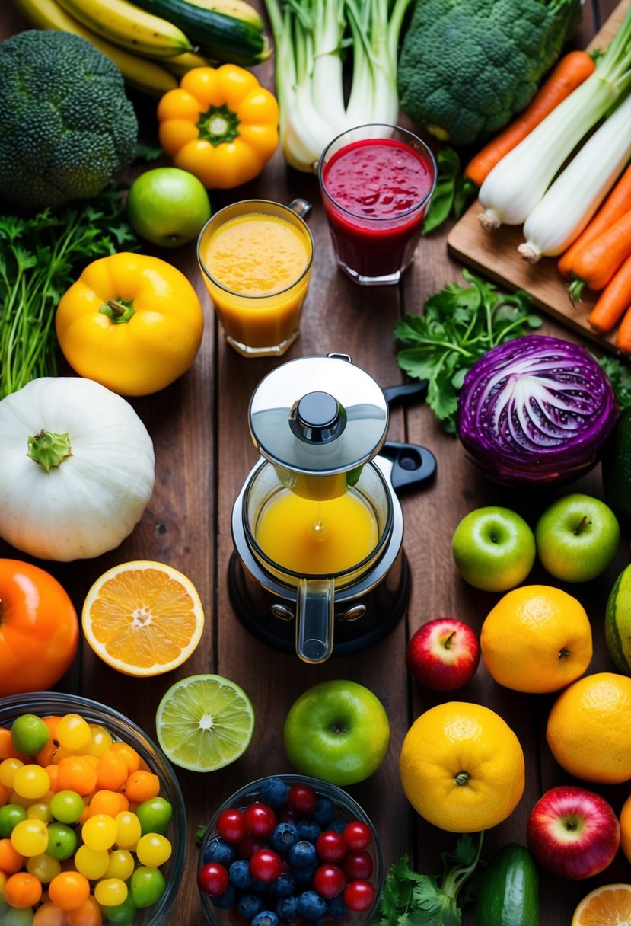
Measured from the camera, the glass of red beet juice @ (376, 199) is 44 in away.
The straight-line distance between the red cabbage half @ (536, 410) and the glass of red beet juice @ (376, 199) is 8 in.
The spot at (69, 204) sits 45 in from the camera.
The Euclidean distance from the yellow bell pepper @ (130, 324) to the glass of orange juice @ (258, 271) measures 4 in.
